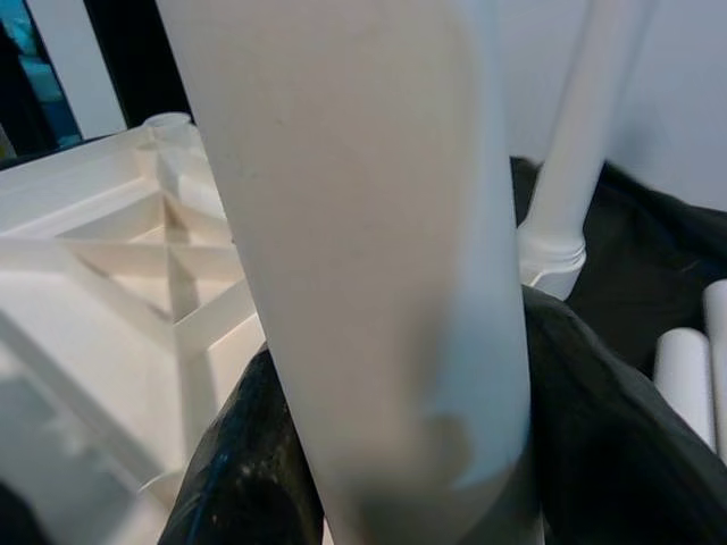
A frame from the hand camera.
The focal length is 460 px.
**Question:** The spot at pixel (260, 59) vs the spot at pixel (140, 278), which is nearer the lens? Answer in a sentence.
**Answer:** Looking at the spot at pixel (260, 59) and the spot at pixel (140, 278), what sits nearer the lens is the spot at pixel (260, 59).

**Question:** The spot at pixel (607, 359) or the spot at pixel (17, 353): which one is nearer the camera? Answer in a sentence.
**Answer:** Of the two, the spot at pixel (607, 359) and the spot at pixel (17, 353), the one nearest the camera is the spot at pixel (607, 359).

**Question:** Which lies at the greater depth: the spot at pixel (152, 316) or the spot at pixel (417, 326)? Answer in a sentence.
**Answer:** Of the spot at pixel (152, 316) and the spot at pixel (417, 326), the more remote from the camera is the spot at pixel (152, 316).

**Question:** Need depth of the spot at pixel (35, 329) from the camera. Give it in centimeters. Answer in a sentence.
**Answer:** The spot at pixel (35, 329) is at a depth of 28.2 centimeters.

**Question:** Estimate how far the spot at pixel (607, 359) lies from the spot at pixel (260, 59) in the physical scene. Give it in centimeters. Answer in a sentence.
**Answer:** The real-world distance between the spot at pixel (260, 59) and the spot at pixel (607, 359) is approximately 5.6 centimeters.

